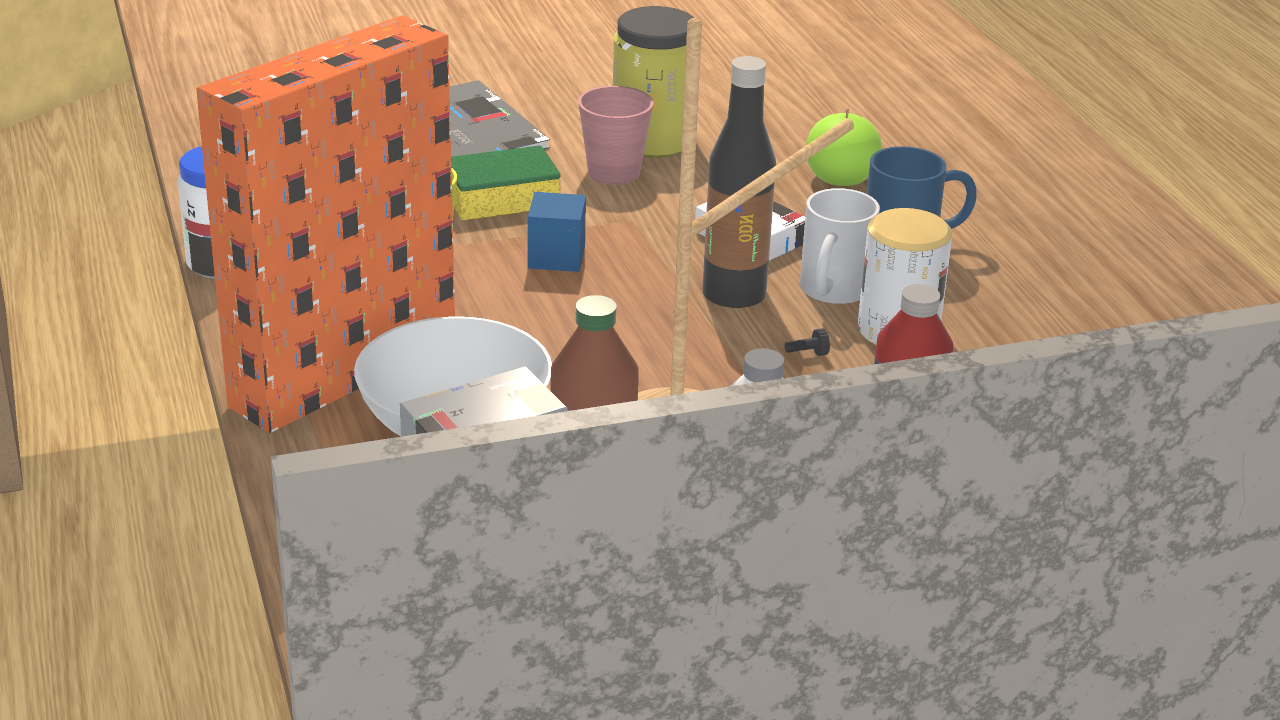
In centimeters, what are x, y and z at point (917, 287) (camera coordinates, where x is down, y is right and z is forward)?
(-5.8, 22.0, 157.2)

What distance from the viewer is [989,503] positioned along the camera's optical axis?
1.310 metres

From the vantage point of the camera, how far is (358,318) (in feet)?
5.428

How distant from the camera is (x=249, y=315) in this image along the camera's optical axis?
1.578 meters

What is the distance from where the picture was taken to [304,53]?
1.562 m

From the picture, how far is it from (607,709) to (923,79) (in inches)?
45.88

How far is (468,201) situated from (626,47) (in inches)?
9.47

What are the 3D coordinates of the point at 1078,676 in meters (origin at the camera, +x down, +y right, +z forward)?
(0.229, 0.317, 1.430)

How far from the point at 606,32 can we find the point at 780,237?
0.561 metres

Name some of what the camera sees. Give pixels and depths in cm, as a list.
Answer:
- bolt (814, 343): 174.9 cm
- jar (655, 70): 201.9 cm

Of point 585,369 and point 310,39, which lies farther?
point 310,39

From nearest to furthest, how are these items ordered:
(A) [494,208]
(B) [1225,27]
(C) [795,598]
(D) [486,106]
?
(C) [795,598]
(A) [494,208]
(D) [486,106]
(B) [1225,27]

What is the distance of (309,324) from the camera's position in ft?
5.295

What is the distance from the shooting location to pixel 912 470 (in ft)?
4.177

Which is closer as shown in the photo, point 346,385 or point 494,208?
point 346,385

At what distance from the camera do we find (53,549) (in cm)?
297.0

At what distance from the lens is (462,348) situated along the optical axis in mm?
1689

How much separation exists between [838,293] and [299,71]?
1.841 ft
